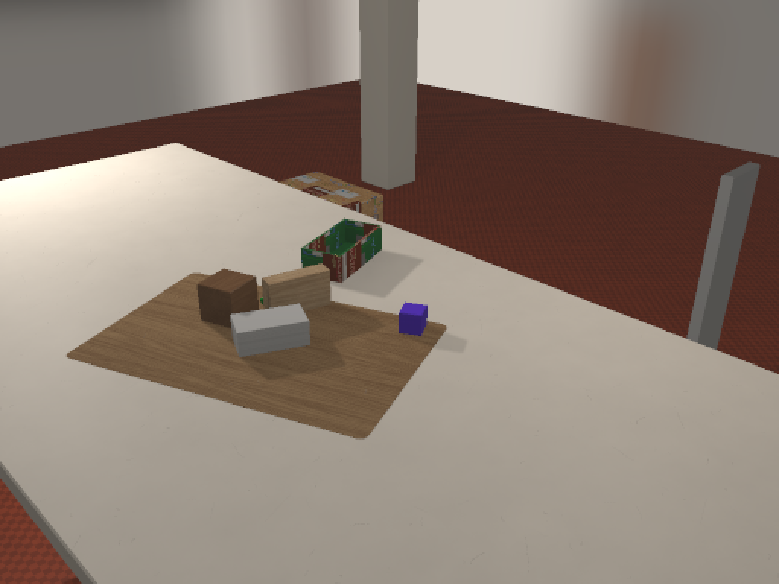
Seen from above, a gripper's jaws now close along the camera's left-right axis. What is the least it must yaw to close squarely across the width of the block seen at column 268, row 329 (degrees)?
Roughly 70 degrees
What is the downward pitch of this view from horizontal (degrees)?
Roughly 27 degrees
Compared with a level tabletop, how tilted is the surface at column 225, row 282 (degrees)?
Roughly 1 degree
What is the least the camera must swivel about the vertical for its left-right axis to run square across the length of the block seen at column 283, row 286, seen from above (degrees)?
Roughly 59 degrees
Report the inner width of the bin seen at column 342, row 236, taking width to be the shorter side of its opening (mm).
Roughly 60 mm
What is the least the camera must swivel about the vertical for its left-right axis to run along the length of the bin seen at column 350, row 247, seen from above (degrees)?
Roughly 65 degrees
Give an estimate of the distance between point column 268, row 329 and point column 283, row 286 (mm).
Roughly 93 mm
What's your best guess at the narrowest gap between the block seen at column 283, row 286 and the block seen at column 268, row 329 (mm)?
Roughly 30 mm
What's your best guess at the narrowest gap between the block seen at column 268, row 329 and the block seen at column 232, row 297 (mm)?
Roughly 20 mm
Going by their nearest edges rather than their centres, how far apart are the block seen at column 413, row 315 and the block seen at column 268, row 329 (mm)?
Roughly 115 mm
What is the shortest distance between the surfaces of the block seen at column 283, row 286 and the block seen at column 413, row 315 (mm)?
Roughly 113 mm
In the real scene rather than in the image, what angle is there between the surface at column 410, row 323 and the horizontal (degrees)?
Roughly 89 degrees
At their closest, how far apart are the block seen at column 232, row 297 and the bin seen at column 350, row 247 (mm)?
Roughly 126 mm
